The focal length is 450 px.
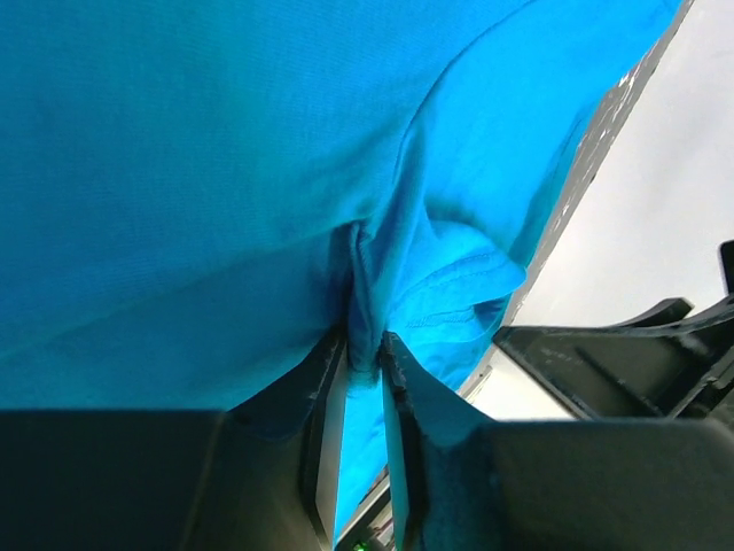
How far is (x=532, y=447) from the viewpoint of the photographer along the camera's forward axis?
0.107 ft

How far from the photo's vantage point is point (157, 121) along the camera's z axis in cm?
6.0

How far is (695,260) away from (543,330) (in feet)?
0.986

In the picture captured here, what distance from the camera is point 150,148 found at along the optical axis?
0.062 metres

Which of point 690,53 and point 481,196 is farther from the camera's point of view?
point 690,53

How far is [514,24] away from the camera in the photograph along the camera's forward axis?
0.118m

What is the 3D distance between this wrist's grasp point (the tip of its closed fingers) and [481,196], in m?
0.073

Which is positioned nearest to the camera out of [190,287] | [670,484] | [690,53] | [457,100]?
[670,484]

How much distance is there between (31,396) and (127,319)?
1.8 centimetres

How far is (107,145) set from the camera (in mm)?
57

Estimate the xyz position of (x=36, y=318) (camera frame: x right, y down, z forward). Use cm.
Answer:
(-4.6, 0.5, 6.1)

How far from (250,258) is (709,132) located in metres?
0.451

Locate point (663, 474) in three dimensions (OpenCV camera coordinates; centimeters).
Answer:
(2.1, 1.4, 3.1)

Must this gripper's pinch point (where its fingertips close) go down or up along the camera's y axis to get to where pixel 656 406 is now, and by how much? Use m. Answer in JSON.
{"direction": "down", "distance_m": 0.044}

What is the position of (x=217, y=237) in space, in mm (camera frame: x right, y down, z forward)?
(-27, -8, 79)

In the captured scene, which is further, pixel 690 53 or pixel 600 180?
pixel 600 180

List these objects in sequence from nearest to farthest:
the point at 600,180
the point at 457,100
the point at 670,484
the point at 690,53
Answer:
1. the point at 670,484
2. the point at 457,100
3. the point at 690,53
4. the point at 600,180

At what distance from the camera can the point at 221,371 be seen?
10.7cm

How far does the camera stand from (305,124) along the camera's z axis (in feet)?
0.269

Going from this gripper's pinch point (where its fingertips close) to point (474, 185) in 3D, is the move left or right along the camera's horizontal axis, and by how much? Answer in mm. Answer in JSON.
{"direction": "right", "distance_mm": 40}

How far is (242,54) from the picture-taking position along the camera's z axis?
64 mm

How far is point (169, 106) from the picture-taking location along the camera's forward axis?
6.0cm

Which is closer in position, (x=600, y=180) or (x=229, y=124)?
(x=229, y=124)

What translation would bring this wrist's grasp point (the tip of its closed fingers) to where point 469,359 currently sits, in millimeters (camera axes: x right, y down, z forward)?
(69, 34, 148)

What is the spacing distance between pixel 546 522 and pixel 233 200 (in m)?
0.068

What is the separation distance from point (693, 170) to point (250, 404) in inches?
18.39
